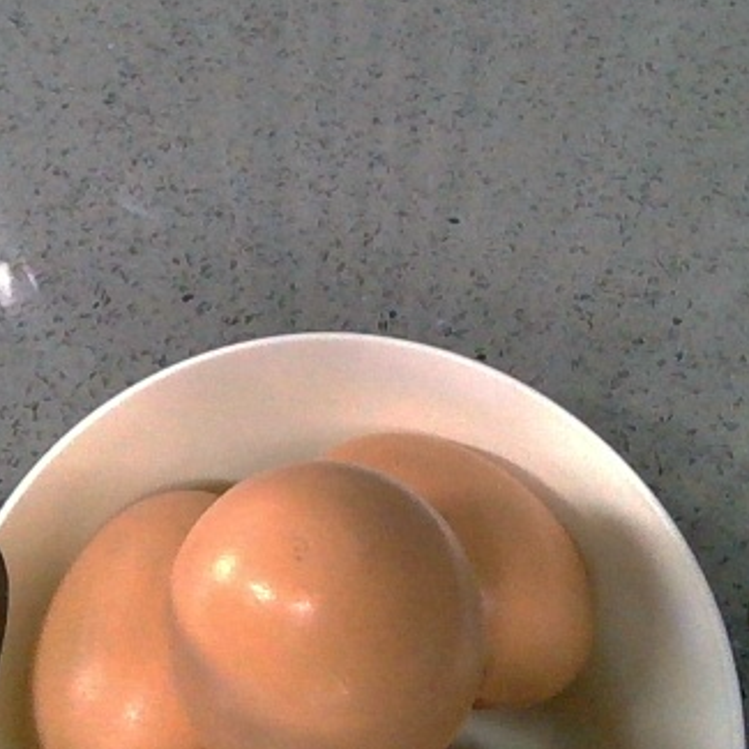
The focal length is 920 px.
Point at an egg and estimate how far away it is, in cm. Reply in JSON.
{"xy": [328, 634], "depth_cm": 10.3}
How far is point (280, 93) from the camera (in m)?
0.278
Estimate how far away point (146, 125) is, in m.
0.272
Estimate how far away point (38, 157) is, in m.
0.266
